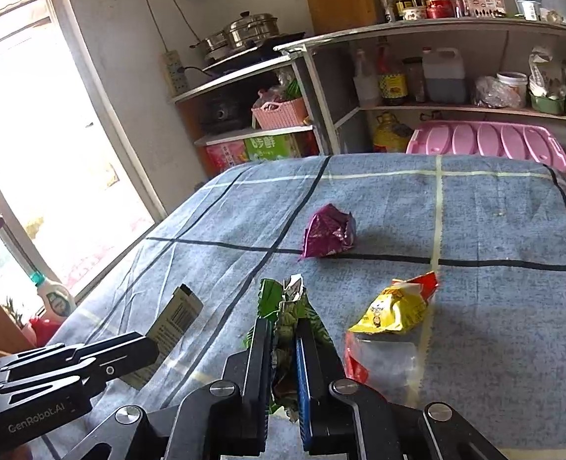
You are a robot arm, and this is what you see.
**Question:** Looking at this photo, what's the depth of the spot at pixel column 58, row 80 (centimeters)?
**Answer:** Approximately 105.1 cm.

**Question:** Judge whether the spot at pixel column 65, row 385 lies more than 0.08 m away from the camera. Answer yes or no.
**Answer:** Yes

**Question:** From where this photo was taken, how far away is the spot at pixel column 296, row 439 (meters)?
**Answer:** The depth is 0.155 m.

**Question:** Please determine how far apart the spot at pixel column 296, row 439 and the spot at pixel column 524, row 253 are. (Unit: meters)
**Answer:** ~0.234 m

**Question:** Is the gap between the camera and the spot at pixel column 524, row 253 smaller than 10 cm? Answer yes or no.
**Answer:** No

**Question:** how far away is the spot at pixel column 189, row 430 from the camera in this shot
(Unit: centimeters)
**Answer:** Somewhere near 5.9 cm.

